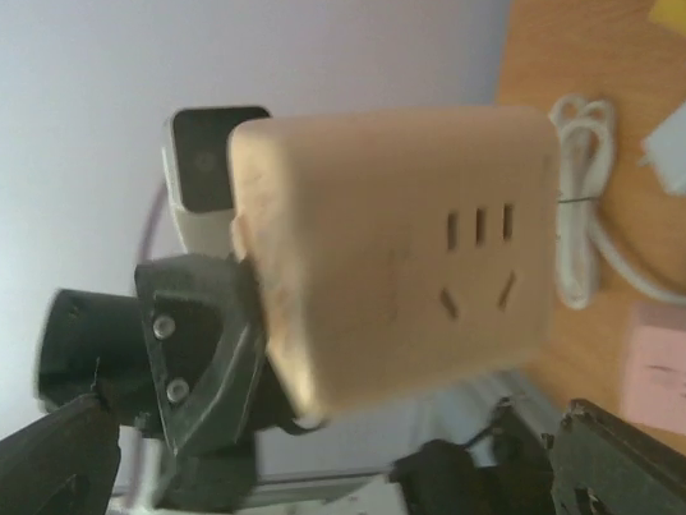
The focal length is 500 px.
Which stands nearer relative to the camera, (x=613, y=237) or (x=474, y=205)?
(x=474, y=205)

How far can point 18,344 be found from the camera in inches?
24.82

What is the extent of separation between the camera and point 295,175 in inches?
3.13

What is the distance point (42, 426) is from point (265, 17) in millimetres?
570

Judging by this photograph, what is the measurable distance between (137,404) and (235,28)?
17.75 inches

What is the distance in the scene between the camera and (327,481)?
0.817 metres

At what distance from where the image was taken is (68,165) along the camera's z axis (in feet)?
1.855

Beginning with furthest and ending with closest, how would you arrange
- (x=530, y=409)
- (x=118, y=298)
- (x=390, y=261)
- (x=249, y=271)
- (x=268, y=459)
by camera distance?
(x=268, y=459) > (x=530, y=409) > (x=118, y=298) > (x=249, y=271) > (x=390, y=261)

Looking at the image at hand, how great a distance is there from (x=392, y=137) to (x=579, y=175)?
0.399m

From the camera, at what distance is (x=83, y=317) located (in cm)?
23.8

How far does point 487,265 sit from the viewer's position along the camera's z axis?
0.093m

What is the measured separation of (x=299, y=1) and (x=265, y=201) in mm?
548

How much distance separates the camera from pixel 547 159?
9.4 cm

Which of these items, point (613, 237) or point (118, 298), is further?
point (613, 237)

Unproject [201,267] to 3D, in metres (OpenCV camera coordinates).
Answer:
(-0.039, 0.003, 0.137)

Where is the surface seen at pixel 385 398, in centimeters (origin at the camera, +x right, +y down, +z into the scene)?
(0.8, 2.6, 9.4)

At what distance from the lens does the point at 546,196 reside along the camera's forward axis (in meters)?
0.095

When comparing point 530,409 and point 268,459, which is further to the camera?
point 268,459

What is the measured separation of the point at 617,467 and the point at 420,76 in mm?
603

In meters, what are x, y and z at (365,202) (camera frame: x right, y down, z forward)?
(0.004, -0.009, 0.083)

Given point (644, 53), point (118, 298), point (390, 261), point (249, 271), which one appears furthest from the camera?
point (644, 53)

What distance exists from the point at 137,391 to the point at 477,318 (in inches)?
8.01

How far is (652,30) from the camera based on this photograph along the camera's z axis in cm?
37.2
